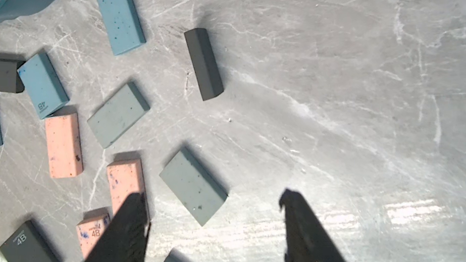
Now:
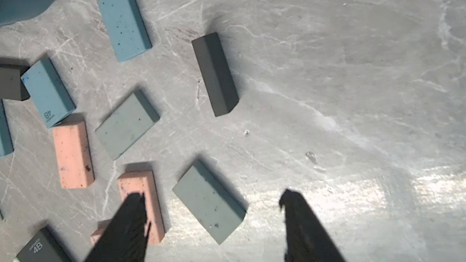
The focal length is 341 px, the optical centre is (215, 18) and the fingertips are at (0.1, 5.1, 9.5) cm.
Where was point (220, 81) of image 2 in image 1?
[208, 71]
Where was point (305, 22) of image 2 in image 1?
[283, 20]
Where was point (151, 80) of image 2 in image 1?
[143, 72]
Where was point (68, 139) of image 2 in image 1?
[60, 129]
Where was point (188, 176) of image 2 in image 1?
[174, 161]
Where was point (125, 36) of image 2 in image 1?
[122, 30]
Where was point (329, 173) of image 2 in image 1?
[302, 156]
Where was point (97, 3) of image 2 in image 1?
[96, 1]
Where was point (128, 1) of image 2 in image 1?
out of view
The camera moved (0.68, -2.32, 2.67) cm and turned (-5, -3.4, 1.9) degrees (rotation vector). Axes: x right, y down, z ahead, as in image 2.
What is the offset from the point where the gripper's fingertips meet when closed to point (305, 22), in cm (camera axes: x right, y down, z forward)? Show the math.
Same point in image 1: (283, 20)
Lens distortion: small
Corrected for the turn = (283, 20) rotated by (5, 3.4, -1.9) degrees = (304, -13)
Disparity in y = -13 - 22 = -35 px
Pixels from centre = -13 - 18 = -31 px
Depth = (focal length · move down - pixels from centre · move ahead) / disparity = (341 · (-2.32) - (-31) · 2.67) / (-35) = (-791.12 - (-82.77)) / (-35) = -708.35 / (-35) = 20.2 cm
Right of the camera = (x - centre x) · depth / focal length = (305 - 215) · 20.2 / 341 = 5.3 cm
Down from the camera = (y - centre y) · depth / focal length = (22 - 18) · 20.2 / 341 = 0.2 cm
Offset = (right, down, depth) - fingertips = (5.3, 0.2, 20.2) - (0.1, 5.1, 9.5) = (5.2, -4.9, 10.7) cm
Between the fingers? no
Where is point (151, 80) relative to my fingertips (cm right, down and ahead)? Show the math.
Same point in image 1: (143, 72)
Lens distortion: small
Corrected for the turn = (143, 72) rotated by (5, 3.4, -1.9) degrees = (166, 43)
Disparity in y = 43 - 80 = -37 px
Pixels from centre = 43 - 18 = 25 px
Depth = (focal length · move down - pixels from centre · move ahead) / disparity = (341 · (-2.32) - 25 · 2.67) / (-37) = (-791.12 - 66.75) / (-37) = -857.87 / (-37) = 23.2 cm
Right of the camera ≈ -4.4 cm
Down from the camera ≈ 3.9 cm
Offset = (right, down, depth) - fingertips = (-4.4, 3.9, 23.2) - (0.1, 5.1, 9.5) = (-4.5, -1.2, 13.7) cm
Between the fingers? no
